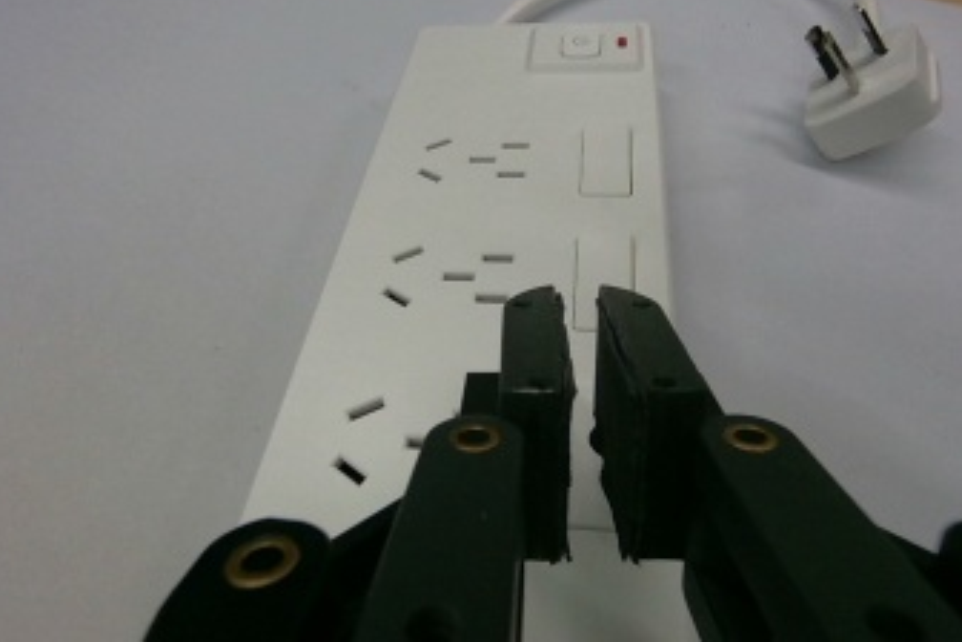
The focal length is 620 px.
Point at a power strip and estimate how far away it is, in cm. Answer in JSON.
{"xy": [508, 204], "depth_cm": 16.7}
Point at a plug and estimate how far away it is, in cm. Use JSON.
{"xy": [874, 93], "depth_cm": 18.1}
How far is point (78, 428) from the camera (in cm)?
16.2
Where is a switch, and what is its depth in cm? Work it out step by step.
Pixel: (605, 181)
Edge pixels: (582, 160), (631, 160)
Span in pixels = 631 - 582 = 49 px
Actual span ≈ 1.4 cm
Depth = focal length · actual span / span in pixels = 620 · 1.4 / 49 = 17.7 cm
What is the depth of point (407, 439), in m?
0.128
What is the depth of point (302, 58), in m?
0.268
